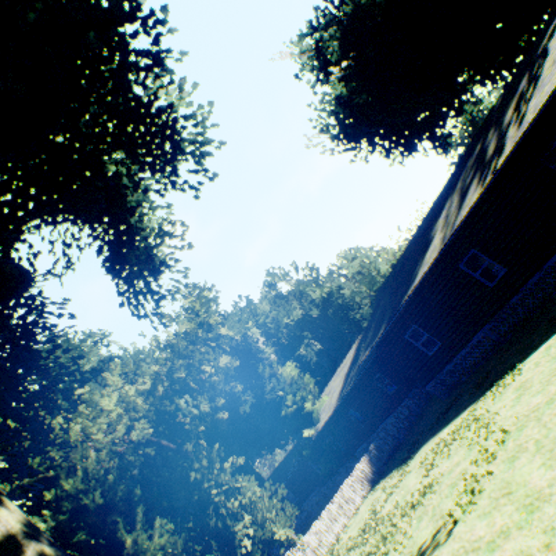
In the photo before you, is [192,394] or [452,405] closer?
[452,405]

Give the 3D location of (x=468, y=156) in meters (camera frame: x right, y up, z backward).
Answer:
(8.61, 5.32, -21.61)

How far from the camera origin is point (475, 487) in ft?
31.9

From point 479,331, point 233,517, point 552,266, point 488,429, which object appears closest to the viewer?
point 488,429

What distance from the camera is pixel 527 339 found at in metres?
16.5

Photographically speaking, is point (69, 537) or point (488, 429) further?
point (69, 537)

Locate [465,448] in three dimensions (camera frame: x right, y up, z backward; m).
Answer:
(5.47, -5.08, -12.80)

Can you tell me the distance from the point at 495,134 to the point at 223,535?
18072 millimetres

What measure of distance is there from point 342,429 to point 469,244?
2201 centimetres

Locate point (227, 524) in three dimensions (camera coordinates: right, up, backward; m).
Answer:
(-1.69, -8.33, -13.87)

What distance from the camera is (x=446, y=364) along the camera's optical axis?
73.2 feet

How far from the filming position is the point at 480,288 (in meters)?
19.7

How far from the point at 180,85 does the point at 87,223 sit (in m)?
9.56

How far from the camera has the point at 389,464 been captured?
2348 cm

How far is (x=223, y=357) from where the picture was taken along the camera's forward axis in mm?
36957

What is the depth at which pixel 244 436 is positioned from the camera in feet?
124

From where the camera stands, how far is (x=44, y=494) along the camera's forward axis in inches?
1180

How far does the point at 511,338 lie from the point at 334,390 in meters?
19.8

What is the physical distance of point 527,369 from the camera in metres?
13.3

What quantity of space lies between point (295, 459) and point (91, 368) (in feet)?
96.0

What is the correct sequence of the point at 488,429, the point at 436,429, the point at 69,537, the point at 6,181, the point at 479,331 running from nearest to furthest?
1. the point at 488,429
2. the point at 6,181
3. the point at 436,429
4. the point at 479,331
5. the point at 69,537

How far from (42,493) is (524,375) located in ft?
106

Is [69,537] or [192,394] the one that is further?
[192,394]
